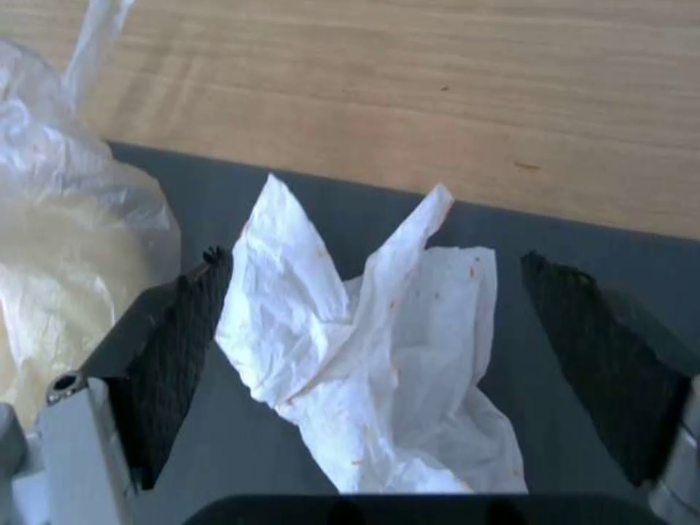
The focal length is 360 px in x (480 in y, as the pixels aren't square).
How far from the camera would you say the point at <32, 33> is? Reply in plain English.
=> I'd estimate 0.216 metres.
Can you see whether the point at <605, 231> or the point at <464, 354> is farther from the camera? Reply in plain English.
=> Probably the point at <605, 231>.
Estimate the depth separation of the point at <307, 139> relative to the point at <565, 387>. Reply in plain English.
=> Estimated 0.047 metres.
Depth comparison between the point at <580, 362> and the point at <507, 288>: which is farther? Reply in plain English.
=> The point at <507, 288> is deeper.
What is the true 3D distance from the point at <605, 231> to the point at <507, 288>? Reply in plain English.
=> My estimate is 0.057 metres.
